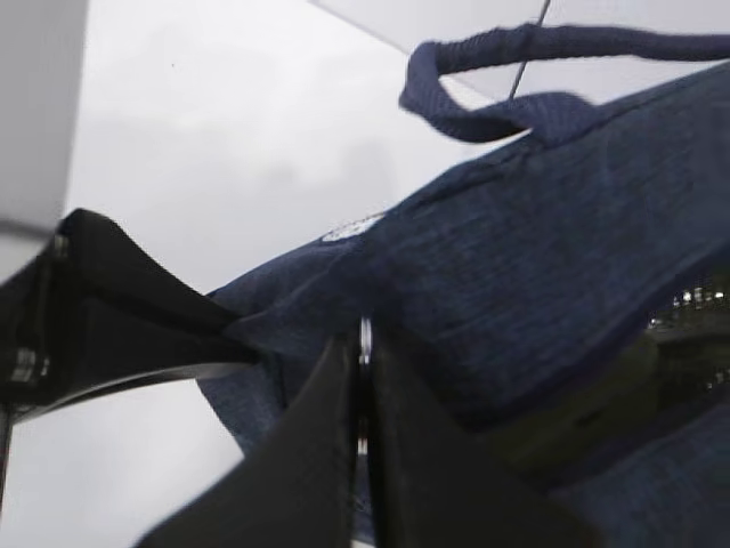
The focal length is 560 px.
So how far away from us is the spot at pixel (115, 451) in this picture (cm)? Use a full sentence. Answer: The spot at pixel (115, 451) lies at roughly 31.0 centimetres from the camera.
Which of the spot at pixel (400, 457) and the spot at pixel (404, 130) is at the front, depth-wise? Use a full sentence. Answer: Comparing the spot at pixel (400, 457) with the spot at pixel (404, 130), the nearer to the camera is the spot at pixel (400, 457).
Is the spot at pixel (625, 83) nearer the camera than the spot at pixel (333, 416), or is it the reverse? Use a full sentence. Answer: The spot at pixel (625, 83) and the spot at pixel (333, 416) differ in depth, and the closer of them is the spot at pixel (333, 416).
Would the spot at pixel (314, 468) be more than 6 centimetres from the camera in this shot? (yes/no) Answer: Yes.
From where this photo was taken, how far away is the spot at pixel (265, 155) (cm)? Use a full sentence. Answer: In camera coordinates, the spot at pixel (265, 155) has a depth of 46.4 centimetres.
